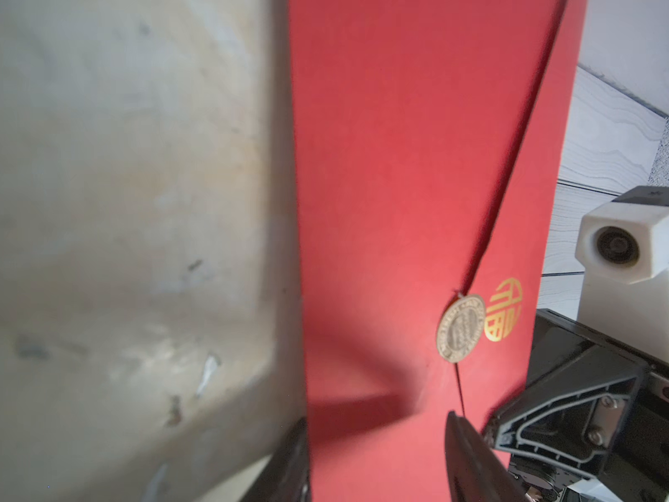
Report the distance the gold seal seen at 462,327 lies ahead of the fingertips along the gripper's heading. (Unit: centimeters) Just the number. 1.9
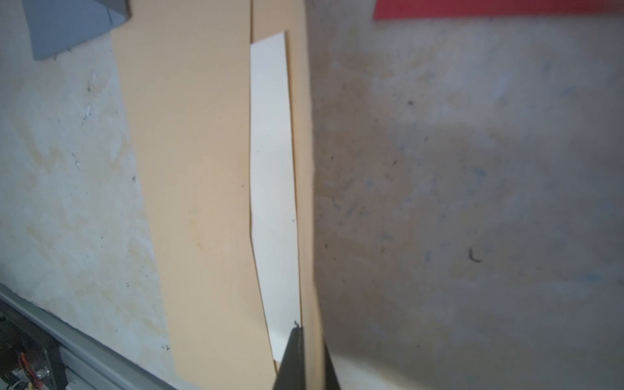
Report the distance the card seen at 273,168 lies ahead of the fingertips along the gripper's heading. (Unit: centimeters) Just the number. 2.8
